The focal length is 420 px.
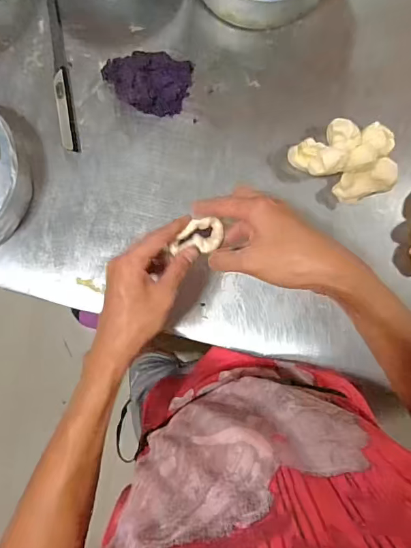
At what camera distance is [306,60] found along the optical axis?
570mm

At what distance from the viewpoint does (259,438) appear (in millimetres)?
333

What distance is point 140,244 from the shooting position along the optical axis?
1.315 ft

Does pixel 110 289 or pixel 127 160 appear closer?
pixel 110 289

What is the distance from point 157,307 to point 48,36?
0.447 meters

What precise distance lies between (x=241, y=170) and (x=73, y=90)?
26.3 cm

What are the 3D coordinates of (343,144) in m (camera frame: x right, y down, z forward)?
(0.172, -0.164, 0.538)

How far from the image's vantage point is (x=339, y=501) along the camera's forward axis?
247 mm

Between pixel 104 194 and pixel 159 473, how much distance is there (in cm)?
36.7

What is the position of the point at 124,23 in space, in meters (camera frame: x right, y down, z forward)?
(-0.116, -0.355, 0.573)

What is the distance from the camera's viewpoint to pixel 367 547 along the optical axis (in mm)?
210

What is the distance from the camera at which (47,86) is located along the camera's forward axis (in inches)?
22.60

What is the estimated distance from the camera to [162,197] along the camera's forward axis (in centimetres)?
56.2

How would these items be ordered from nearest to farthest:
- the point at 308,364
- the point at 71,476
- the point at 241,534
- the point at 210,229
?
the point at 241,534 < the point at 71,476 < the point at 210,229 < the point at 308,364

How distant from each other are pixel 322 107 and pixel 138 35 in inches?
10.84

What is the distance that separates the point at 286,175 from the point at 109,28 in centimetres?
32.6

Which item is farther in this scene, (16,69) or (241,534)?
(16,69)

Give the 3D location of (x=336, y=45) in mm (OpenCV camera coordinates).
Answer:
(173, -306, 567)

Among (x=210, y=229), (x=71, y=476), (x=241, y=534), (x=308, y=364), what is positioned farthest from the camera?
(x=308, y=364)

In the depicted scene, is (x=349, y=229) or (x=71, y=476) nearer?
(x=71, y=476)

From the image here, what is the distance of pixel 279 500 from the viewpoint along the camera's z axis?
25.8cm

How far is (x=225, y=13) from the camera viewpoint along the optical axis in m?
0.571

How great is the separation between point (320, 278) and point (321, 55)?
0.380 metres
